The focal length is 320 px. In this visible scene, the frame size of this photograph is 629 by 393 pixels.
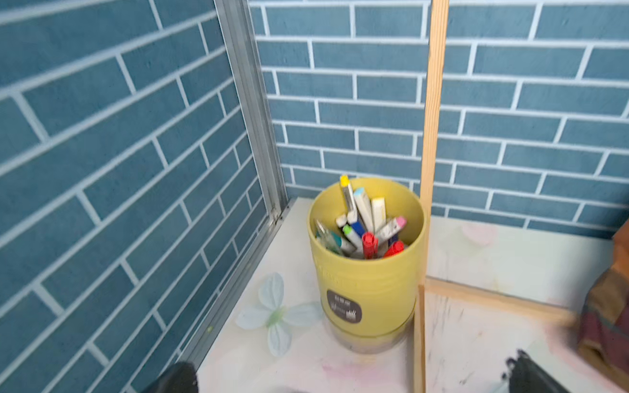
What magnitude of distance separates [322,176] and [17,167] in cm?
38.3

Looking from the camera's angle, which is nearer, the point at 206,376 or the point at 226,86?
the point at 206,376

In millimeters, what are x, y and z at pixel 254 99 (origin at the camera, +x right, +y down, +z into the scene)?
(-87, -136, 487)

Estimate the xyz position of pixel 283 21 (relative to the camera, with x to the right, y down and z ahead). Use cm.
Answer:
(-4.1, -22.5, 44.0)

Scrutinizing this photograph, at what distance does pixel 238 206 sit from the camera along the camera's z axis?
0.54 metres

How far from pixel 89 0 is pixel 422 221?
0.36 meters

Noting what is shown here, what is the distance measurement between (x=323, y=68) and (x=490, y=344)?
390 millimetres

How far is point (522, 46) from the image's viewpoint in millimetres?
351

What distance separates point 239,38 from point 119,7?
0.468 feet

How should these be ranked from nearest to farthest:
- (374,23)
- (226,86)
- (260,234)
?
(374,23) → (226,86) → (260,234)

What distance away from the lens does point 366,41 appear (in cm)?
40.9

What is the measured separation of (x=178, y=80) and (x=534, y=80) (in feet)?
1.43

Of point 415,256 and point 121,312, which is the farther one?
point 121,312

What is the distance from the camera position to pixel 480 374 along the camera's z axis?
0.33 m

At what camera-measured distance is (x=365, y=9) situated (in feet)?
1.27

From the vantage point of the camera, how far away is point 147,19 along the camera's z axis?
355 millimetres

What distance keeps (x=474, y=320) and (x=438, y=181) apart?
201 mm

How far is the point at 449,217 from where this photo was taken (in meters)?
0.51

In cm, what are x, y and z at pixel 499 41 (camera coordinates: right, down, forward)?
(22.4, -17.5, 35.7)

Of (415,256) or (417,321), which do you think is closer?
(415,256)

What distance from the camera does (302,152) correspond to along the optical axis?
1.819 ft

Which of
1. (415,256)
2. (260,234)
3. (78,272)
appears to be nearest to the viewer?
(415,256)

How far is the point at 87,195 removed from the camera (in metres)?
0.32
